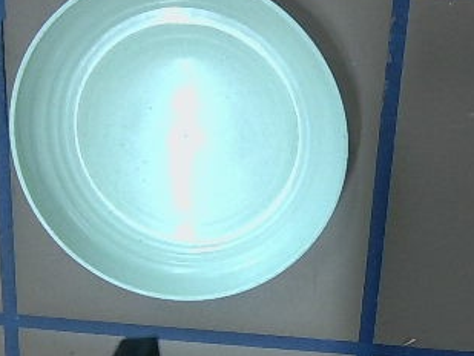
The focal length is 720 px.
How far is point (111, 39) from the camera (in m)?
0.411
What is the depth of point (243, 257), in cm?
44.1
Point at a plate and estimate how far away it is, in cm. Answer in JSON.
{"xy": [180, 137], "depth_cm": 42.9}
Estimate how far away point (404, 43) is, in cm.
41.6
